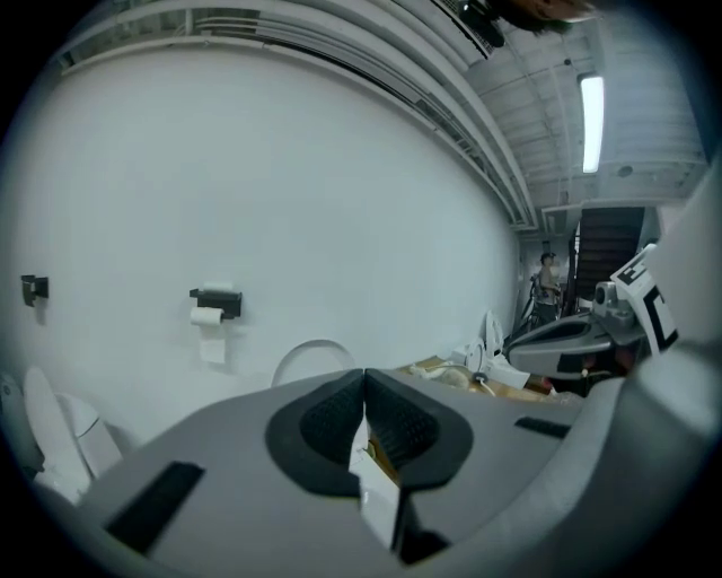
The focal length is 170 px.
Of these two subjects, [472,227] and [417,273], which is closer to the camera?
[417,273]

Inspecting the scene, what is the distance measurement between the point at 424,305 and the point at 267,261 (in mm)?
963

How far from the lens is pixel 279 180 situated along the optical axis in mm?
593

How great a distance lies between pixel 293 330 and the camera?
2.220 ft

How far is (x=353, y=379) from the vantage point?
0.096 meters

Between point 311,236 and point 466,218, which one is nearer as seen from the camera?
point 311,236

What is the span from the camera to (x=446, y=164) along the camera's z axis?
1.208 m

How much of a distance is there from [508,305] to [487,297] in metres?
1.280

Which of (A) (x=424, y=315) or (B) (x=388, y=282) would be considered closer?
(B) (x=388, y=282)

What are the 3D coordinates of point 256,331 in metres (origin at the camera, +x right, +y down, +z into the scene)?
(-0.410, 0.172, 0.599)

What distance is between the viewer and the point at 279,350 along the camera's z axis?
2.122 ft

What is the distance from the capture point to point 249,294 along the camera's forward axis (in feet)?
1.904

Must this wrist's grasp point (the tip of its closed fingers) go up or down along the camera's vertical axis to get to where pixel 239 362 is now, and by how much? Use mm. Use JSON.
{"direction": "down", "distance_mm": 248}

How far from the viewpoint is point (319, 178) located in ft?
2.236

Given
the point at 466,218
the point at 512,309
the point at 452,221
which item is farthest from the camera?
the point at 512,309

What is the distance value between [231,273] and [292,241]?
0.267 m

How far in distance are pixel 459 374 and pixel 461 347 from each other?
1.631 ft

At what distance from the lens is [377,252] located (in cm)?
87.3

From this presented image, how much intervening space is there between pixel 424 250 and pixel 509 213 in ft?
8.687

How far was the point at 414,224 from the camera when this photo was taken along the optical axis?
1.011 meters

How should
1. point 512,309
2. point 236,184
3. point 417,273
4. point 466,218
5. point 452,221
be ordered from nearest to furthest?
1. point 236,184
2. point 417,273
3. point 452,221
4. point 466,218
5. point 512,309

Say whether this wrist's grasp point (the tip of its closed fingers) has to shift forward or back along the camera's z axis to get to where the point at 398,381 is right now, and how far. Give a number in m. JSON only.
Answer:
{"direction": "back", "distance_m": 0.018}

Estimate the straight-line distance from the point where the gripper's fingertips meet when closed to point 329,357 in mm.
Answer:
540

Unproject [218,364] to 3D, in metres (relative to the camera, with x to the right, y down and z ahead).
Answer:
(-0.559, 0.301, 0.520)

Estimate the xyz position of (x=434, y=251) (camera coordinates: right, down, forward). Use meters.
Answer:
(0.525, -0.258, 1.132)

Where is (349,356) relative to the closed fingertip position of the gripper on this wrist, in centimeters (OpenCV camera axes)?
(-5.2, 20.6, 50.6)

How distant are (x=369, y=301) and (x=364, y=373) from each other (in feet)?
2.507
